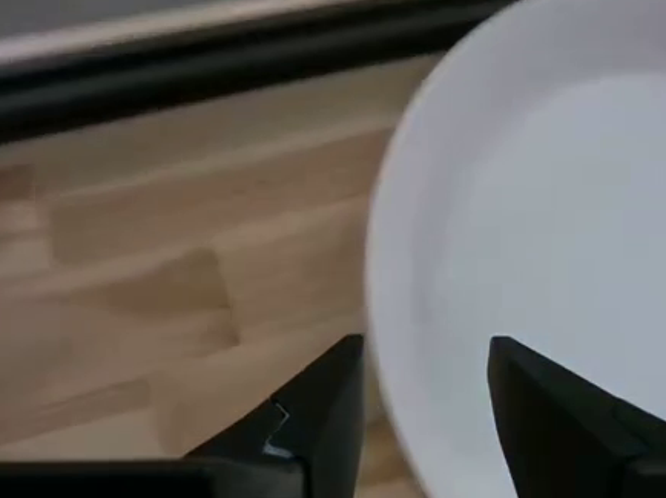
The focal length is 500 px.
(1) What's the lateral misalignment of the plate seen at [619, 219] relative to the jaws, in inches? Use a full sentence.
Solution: The off-center distance of the plate seen at [619, 219] from the gripper centerline is 3.8 inches right.
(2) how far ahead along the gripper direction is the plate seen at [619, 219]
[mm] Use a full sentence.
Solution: The fingertips would draw level with the plate seen at [619, 219] after a forward move of 121 millimetres.
